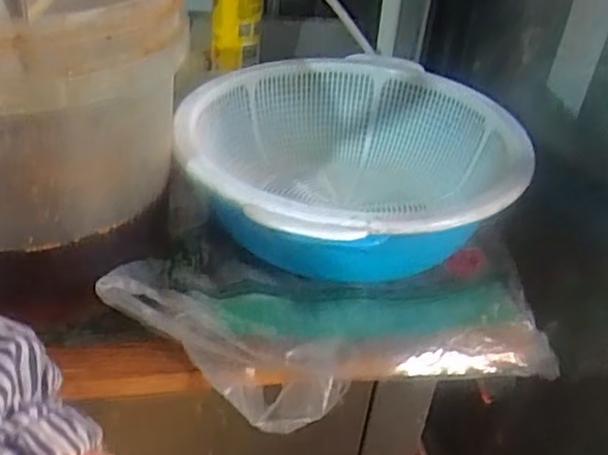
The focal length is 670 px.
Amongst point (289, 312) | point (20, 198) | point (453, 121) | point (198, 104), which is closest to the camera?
point (20, 198)

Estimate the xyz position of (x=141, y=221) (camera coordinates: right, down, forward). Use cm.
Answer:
(-9.3, -0.3, 38.5)

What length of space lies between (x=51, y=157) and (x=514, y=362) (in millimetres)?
284

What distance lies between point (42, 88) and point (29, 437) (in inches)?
5.93

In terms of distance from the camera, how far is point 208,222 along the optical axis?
483mm

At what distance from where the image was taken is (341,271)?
0.436m

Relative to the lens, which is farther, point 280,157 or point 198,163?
point 280,157

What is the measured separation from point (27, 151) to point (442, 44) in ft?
1.201

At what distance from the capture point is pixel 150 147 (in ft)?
1.211

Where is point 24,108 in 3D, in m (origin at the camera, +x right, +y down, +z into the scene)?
(-0.128, -0.055, 0.310)

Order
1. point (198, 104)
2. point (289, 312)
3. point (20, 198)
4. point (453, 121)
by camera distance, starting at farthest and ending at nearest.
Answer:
1. point (453, 121)
2. point (198, 104)
3. point (289, 312)
4. point (20, 198)

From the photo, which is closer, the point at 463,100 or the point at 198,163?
the point at 198,163

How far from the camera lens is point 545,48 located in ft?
1.590

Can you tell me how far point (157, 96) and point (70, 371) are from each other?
6.23 inches

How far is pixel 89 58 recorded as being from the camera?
30.5 centimetres

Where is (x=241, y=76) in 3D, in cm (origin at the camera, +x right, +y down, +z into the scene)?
(-4.7, -11.4, 50.7)

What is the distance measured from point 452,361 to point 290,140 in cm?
24.1

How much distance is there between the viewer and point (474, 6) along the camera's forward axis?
53.8 cm

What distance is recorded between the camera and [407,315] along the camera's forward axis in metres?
0.414

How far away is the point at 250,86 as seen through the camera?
1.693 ft

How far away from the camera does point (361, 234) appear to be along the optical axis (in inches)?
14.45

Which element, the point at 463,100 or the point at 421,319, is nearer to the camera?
the point at 421,319

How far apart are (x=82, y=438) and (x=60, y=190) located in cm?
14.2
